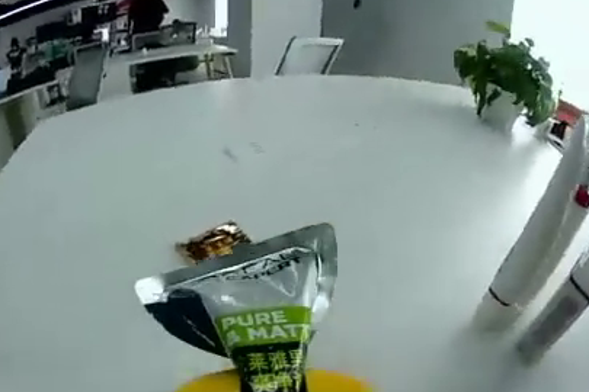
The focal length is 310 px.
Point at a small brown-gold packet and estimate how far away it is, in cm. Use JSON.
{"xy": [213, 240], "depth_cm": 28.8}
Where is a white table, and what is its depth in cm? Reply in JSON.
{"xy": [93, 247], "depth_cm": 27.5}
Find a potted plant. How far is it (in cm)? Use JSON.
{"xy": [506, 71], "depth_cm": 60.3}
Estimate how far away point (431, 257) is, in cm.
27.3
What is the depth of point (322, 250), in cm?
13.8
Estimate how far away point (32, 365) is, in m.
0.17
